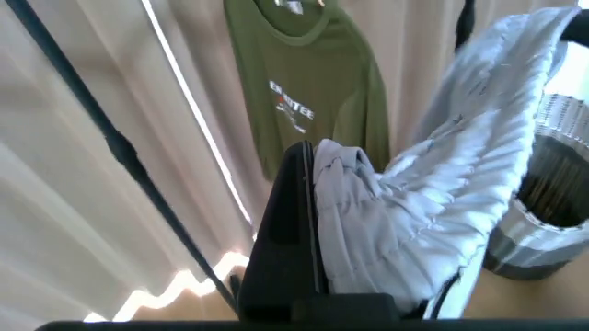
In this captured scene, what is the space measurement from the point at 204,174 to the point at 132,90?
0.980ft

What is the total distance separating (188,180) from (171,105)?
0.845ft

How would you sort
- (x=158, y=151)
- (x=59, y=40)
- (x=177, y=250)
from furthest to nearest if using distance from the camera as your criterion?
(x=177, y=250)
(x=158, y=151)
(x=59, y=40)

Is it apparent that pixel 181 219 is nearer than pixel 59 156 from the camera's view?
No

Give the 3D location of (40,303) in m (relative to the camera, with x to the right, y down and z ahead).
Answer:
(-0.788, 0.440, 0.931)

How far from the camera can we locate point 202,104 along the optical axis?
73.0 centimetres

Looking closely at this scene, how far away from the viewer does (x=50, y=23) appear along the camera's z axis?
540 millimetres

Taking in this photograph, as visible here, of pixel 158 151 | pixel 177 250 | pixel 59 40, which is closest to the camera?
pixel 59 40

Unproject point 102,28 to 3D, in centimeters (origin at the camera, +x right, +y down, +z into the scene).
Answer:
(-37.0, -26.7, 58.3)

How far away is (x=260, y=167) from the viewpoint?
91.6 centimetres

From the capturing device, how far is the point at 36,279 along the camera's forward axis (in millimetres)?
871

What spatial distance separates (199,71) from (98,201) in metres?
0.458

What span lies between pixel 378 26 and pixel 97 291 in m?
1.223

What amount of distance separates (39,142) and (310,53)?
63.0 centimetres

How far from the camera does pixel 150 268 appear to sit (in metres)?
1.051

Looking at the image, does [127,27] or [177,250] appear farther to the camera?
[177,250]

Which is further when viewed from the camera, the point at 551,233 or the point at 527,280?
the point at 527,280

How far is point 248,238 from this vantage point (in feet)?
3.624

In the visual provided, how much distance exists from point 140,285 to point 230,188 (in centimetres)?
53.6

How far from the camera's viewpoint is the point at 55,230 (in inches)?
31.94

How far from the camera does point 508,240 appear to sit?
0.801 meters

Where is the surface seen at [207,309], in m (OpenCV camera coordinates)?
(-0.309, 0.538, 1.103)

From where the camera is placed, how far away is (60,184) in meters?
0.725
